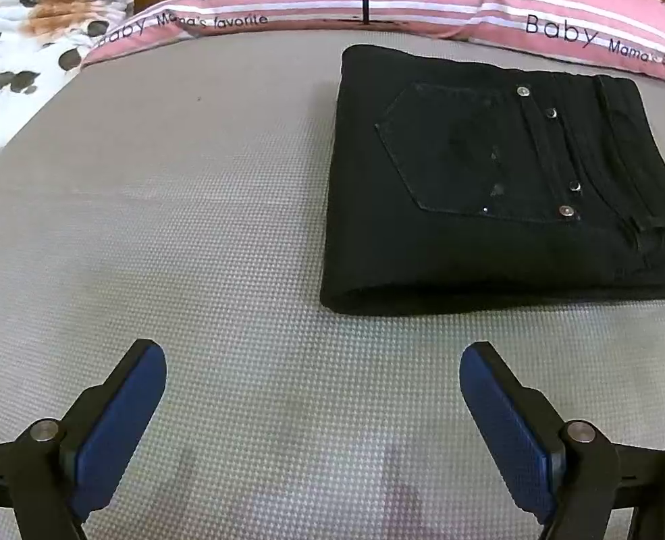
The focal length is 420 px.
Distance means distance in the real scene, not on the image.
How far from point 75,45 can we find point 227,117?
0.392 metres

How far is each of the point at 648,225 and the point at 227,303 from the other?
0.261 meters

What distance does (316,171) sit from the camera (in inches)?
11.95

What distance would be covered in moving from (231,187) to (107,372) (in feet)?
0.525

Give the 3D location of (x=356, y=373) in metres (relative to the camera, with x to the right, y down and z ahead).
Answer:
(0.012, 0.054, 0.212)

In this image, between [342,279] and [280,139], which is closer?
[342,279]

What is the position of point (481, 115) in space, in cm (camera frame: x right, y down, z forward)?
(10.7, -10.8, 27.0)

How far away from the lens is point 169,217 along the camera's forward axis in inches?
11.19

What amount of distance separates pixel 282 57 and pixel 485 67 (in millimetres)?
230

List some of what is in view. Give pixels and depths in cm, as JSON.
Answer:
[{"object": "floral pillow", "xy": [5, 64], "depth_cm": 43.8}]

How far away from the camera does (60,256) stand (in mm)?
268

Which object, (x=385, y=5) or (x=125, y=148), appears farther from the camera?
(x=385, y=5)

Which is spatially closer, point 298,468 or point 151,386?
point 151,386

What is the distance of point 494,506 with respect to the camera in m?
0.166

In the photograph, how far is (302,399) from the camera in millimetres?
205

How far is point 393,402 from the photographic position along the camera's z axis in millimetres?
202

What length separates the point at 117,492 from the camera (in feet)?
0.565

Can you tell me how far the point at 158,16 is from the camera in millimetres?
445
